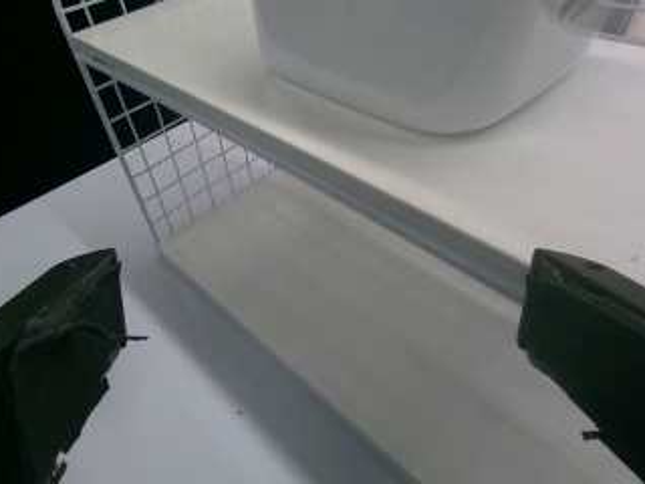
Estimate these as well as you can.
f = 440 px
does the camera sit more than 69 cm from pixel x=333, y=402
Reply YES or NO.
NO
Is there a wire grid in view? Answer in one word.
Yes
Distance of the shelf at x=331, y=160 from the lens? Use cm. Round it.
around 15 cm
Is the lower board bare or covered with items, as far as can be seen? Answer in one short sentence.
The visible part of the lower board is bare.
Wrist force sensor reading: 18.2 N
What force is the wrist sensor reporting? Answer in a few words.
18.2 N
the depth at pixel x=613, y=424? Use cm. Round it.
around 7 cm
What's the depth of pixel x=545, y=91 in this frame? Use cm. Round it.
around 18 cm
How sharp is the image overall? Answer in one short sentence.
The image is somewhat soft and grainy.
